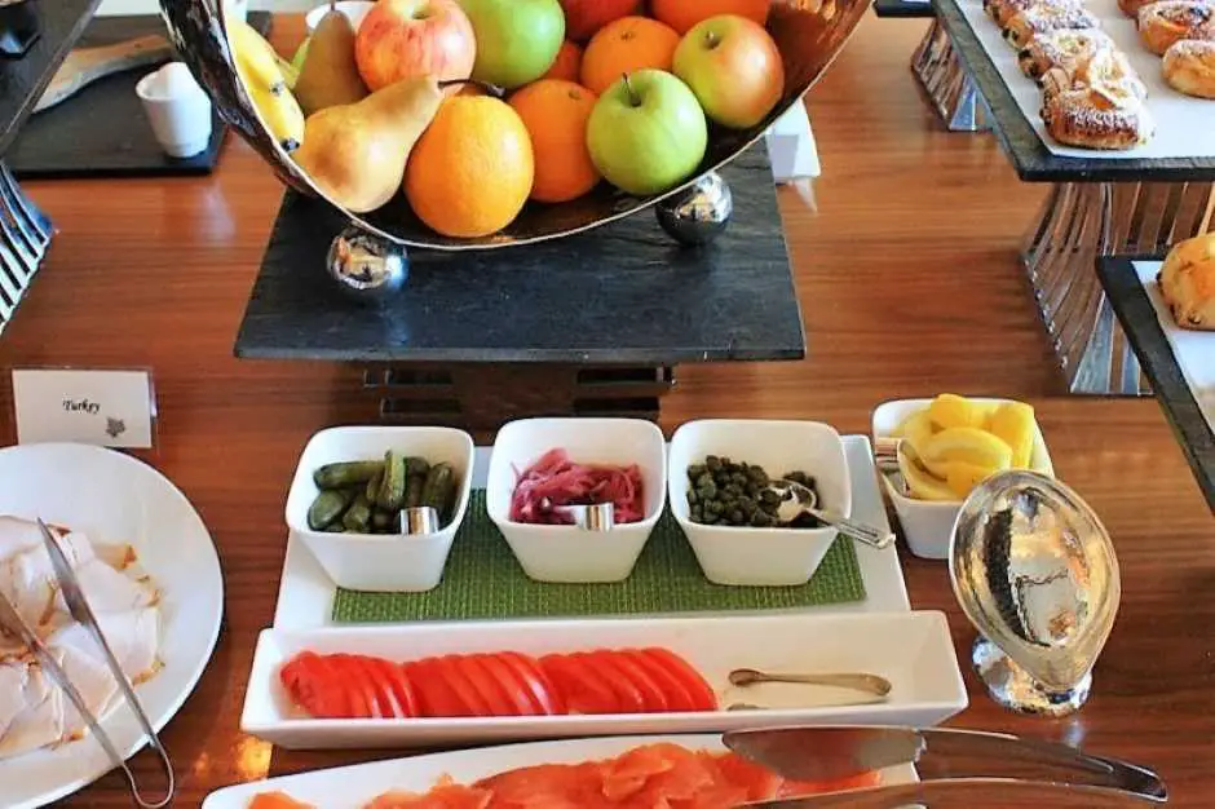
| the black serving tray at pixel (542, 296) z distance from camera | 1092 mm. |
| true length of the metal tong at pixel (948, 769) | 227 mm. |
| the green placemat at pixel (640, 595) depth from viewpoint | 1038 mm. |
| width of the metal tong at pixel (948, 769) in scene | 40 mm. |
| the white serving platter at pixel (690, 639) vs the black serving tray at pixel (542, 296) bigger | The white serving platter. |
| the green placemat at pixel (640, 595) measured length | 307 mm. |
